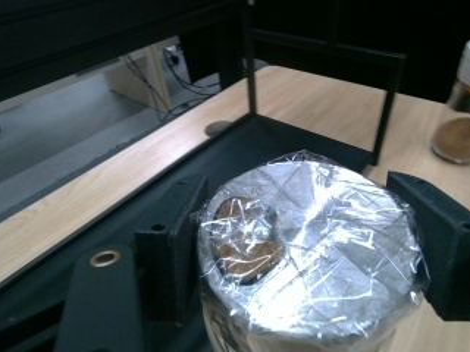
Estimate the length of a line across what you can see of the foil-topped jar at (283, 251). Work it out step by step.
True size ≈ 5.3 cm
Edges: (197, 251), (420, 251)
Size in pixels = 420 - 197 = 223 px
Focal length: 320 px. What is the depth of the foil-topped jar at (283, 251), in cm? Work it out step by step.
Distance from the camera = focal length · true size / size in pixels = 320 · 5.3 / 223 = 7.6 cm
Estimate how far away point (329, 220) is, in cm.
8.1
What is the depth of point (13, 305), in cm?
30.0
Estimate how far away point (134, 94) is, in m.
2.00
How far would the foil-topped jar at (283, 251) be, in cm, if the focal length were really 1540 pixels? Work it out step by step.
Distance from the camera = focal length · true size / size in pixels = 1540 · 5.3 / 223 = 36.6 cm
